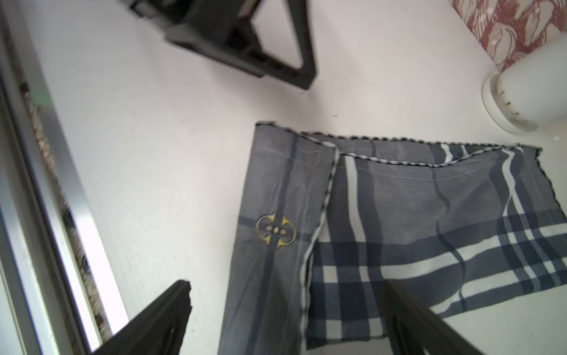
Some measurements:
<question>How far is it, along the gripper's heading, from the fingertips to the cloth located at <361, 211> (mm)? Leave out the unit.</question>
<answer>133</answer>
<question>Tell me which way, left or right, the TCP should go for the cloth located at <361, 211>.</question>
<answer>right</answer>
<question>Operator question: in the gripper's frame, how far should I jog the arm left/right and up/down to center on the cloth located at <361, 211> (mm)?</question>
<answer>right by 93 / down by 52</answer>
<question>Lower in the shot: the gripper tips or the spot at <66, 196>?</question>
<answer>the gripper tips</answer>
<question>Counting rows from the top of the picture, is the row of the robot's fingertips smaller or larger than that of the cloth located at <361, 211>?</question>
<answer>larger</answer>
